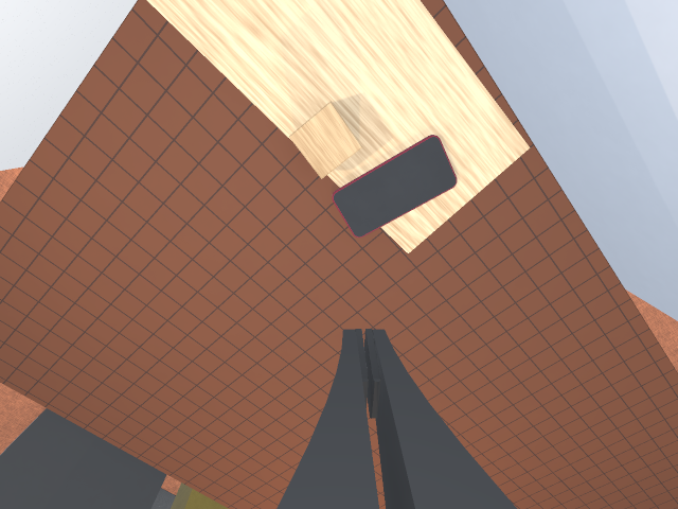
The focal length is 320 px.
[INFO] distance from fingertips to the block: 29.2 centimeters
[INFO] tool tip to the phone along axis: 33.8 centimeters
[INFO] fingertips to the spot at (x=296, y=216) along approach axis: 34.8 centimeters
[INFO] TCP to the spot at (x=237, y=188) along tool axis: 34.9 centimeters
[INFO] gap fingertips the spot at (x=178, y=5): 42.9 centimeters
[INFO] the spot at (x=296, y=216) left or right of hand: left
